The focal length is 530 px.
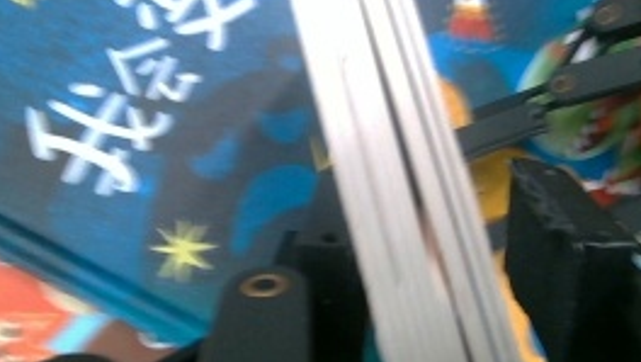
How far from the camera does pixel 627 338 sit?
0.219ft

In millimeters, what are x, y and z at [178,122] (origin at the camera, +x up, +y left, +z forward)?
(18, 43, 170)

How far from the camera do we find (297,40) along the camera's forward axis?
0.592 ft

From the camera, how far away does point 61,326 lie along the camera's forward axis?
165mm

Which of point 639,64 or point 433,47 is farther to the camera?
point 433,47

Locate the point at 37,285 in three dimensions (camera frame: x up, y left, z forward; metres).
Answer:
(-0.031, 0.082, 0.165)

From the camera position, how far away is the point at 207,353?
0.061 m

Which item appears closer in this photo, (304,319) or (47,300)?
(304,319)

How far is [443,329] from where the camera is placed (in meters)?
0.075

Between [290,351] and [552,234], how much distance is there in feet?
0.142

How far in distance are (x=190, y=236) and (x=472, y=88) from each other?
0.110m

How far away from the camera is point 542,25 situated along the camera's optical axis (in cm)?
19.9

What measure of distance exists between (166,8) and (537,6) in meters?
0.137

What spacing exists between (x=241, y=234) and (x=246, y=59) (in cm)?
5.7

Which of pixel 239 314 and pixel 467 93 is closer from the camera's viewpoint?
pixel 239 314

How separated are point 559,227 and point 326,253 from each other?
1.38 inches

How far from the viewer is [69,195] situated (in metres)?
0.163

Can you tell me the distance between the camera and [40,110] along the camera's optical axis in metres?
0.164

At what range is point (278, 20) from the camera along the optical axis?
0.180m

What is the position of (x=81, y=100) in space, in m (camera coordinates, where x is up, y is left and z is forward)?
(0.024, 0.070, 0.167)

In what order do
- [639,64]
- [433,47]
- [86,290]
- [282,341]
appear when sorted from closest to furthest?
[282,341], [639,64], [86,290], [433,47]

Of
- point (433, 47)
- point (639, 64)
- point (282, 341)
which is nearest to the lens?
point (282, 341)
